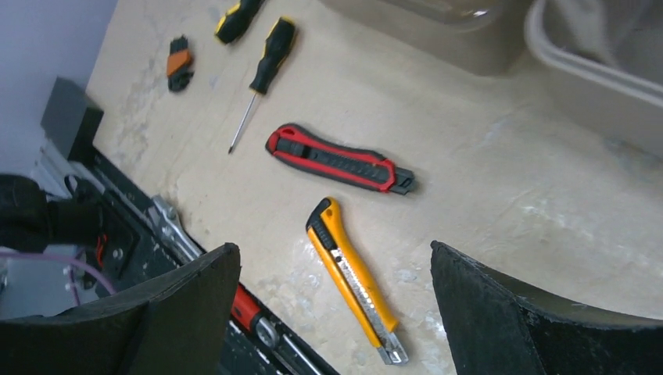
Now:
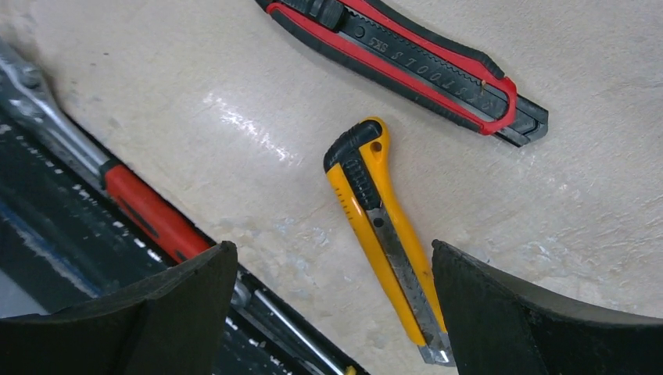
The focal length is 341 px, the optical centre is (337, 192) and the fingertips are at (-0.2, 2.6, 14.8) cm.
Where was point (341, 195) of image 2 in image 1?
[315, 245]
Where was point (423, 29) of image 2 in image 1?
[342, 146]
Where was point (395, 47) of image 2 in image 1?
[331, 158]
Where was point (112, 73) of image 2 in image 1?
[208, 204]
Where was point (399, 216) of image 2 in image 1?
[349, 252]
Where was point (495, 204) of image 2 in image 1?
[409, 236]
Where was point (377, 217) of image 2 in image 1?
[337, 256]
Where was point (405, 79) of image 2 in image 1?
[338, 172]
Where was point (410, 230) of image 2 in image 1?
[360, 262]
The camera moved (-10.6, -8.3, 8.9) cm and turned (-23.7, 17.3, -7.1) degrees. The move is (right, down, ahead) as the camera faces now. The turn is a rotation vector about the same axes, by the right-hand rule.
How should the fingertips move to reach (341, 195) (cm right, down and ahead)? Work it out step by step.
In image 1: (315, 245)
Lens distortion: small
Without the rotation = (315, 245) rotated by (23.7, -17.3, 7.1) degrees = (205, 89)
Parallax in x = 205 - 341 = -136 px
Pixels from centre = 205 - 337 = -132 px
Depth = (focal length · move right - pixels from centre · move ahead) / parallax = (341 · (-10.6) - (-132) · 8.9) / (-136) = (-3614.6 - (-1174.8)) / (-136) = -2439.8 / (-136) = 17.9 cm
Right of the camera = (x - centre x) · depth / focal length = (341 - 337) · 17.9 / 341 = 0.2 cm
Down from the camera = (y - centre y) · depth / focal length = (195 - 192) · 17.9 / 341 = 0.2 cm
From the fingertips = (right, down, depth) - fingertips = (0.2, 0.2, 17.9) - (-0.2, 2.6, 14.8) = (0.4, -2.4, 3.1) cm
Is that point where the fingertips would close? no
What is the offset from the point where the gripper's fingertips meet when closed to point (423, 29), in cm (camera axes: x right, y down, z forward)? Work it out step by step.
In image 1: (342, 146)
Lens distortion: small
Without the rotation = (342, 146) rotated by (23.7, -17.3, 7.1) degrees = (244, -29)
Parallax in x = 244 - 423 = -179 px
Pixels from centre = 244 - 337 = -93 px
Depth = (focal length · move right - pixels from centre · move ahead) / parallax = (341 · (-10.6) - (-93) · 8.9) / (-179) = (-3614.6 - (-827.7)) / (-179) = -2786.9 / (-179) = 15.6 cm
Right of the camera = (x - centre x) · depth / focal length = (423 - 337) · 15.6 / 341 = 3.9 cm
Down from the camera = (y - centre y) · depth / focal length = (29 - 192) · 15.6 / 341 = -7.5 cm
From the fingertips = (right, down, depth) - fingertips = (3.9, -7.5, 15.6) - (-0.2, 2.6, 14.8) = (4.1, -10.1, 0.8) cm
Is that point where the fingertips would close? no
